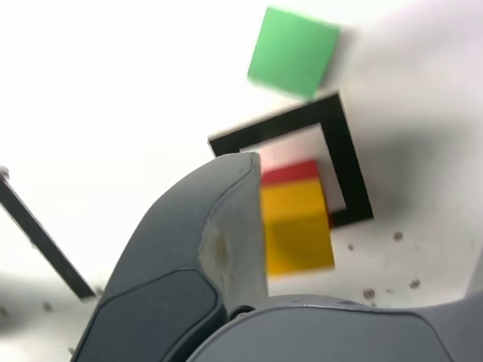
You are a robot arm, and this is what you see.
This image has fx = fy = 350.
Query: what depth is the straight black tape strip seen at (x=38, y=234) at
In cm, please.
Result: ~31 centimetres
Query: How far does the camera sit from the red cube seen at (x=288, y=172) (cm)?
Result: ~25 centimetres
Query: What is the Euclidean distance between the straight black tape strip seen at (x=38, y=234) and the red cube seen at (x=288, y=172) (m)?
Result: ~0.23 metres
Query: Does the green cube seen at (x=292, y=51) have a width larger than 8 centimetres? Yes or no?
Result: no
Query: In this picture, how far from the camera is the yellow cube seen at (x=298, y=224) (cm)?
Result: ~20 centimetres
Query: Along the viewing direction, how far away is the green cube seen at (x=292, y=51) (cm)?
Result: ~19 centimetres
